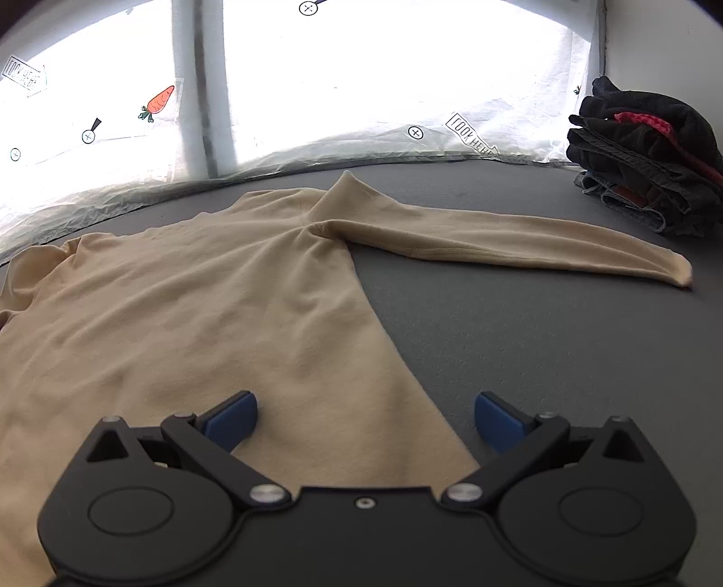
In this image, the depth of the big flat dark grey table at (542, 342) is roughly 19.2 centimetres.
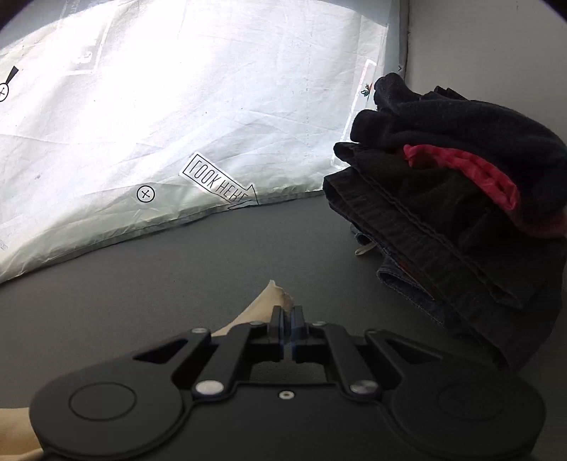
In this image, the depth of the white sheet at (177, 106) is roughly 30.5 centimetres.
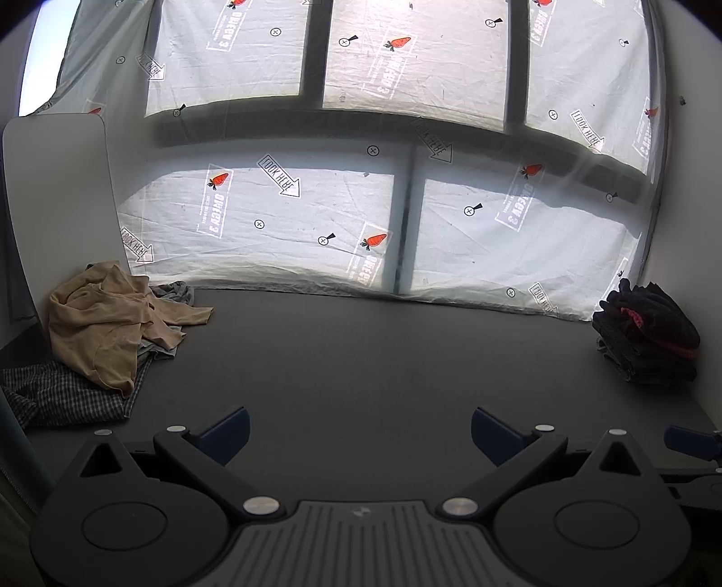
In this image, the depth of the plastic sheet at (316, 217) is roughly 87.2 centimetres.
